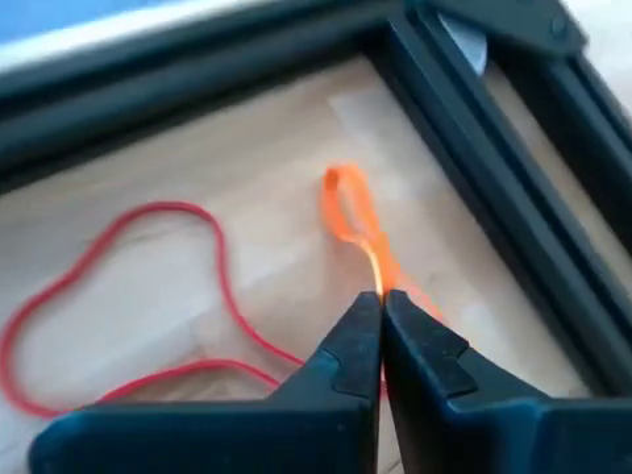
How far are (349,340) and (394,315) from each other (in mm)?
15

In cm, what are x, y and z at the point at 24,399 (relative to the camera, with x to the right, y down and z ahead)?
(-7.0, 3.9, 10.7)

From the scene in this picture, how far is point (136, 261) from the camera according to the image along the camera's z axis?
0.397 ft

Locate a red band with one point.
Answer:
(113, 296)

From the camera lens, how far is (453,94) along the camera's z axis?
0.466 feet

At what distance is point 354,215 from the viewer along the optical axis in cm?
14.0

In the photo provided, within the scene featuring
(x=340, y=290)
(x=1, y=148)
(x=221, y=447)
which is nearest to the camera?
(x=221, y=447)

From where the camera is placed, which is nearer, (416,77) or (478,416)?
(478,416)

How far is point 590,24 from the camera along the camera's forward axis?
0.20 meters

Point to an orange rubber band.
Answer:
(345, 210)

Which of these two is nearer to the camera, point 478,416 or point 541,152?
point 478,416

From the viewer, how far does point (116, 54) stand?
0.384 feet

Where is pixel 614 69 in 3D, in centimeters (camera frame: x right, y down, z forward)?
(14.2, -8.0, 19.3)

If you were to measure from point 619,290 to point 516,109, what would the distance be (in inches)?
3.14

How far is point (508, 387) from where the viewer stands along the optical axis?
0.06 metres

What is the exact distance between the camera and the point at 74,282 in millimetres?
116

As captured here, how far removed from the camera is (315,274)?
0.431ft

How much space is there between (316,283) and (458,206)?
6.0 centimetres
